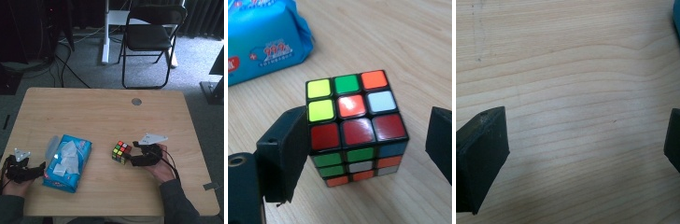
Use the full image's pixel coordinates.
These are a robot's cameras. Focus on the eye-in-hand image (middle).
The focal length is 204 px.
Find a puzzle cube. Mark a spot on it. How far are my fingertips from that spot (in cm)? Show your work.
Where the fingertips would meet: pixel (364, 123), depth ≈ 11.2 cm
Puzzle cube: pixel (354, 122), depth ≈ 11.7 cm
Forward = object depth - fingertip depth = 11.7 - 11.2 = 0.5 cm
Right of the fingertips ≈ -0.5 cm
Down from the fingertips ≈ 0.0 cm
Distance = sqrt(forward^2 + right^2 + down^2) = sqrt(0.5^2 + (-0.5)^2 + 0.0^2) = 0.7 cm
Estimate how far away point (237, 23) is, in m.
0.179
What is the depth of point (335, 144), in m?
0.110
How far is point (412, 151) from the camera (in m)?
0.164
